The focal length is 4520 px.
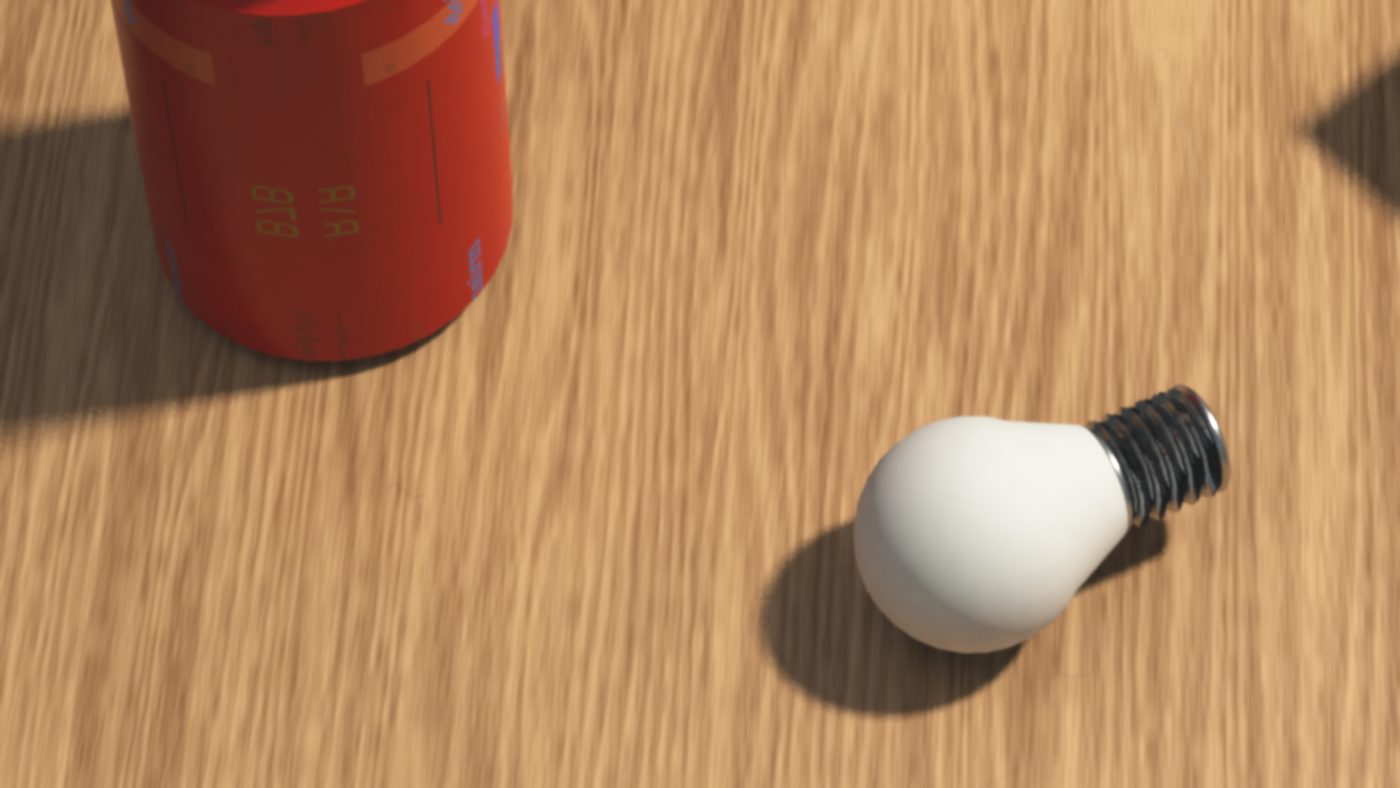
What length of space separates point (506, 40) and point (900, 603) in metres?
0.196

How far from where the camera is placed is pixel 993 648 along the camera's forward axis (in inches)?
37.79

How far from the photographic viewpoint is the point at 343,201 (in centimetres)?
96.5

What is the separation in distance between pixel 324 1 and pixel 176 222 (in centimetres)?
10.1

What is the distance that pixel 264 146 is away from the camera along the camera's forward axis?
3.111ft

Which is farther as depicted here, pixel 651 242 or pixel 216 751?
pixel 651 242

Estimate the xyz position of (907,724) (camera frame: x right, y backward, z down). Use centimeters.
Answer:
(4.5, -97.0, 7.1)

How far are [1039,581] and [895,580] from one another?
0.030 m

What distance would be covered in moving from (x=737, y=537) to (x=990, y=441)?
7.2 centimetres

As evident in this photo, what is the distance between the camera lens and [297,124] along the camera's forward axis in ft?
3.087

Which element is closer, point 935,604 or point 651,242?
point 935,604

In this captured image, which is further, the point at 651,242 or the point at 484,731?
the point at 651,242

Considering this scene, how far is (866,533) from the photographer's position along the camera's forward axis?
95.6cm

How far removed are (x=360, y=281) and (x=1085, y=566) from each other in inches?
6.72

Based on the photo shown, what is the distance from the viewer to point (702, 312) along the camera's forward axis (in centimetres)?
102.9

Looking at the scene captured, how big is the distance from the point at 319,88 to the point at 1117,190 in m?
0.211

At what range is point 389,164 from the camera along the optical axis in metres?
0.960

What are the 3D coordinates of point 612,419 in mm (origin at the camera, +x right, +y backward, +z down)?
(-20, -1013, 6)

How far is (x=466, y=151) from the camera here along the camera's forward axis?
97.8 cm

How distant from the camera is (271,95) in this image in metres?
0.932

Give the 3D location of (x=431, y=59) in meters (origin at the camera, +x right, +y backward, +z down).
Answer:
(-0.056, -0.941, -0.070)
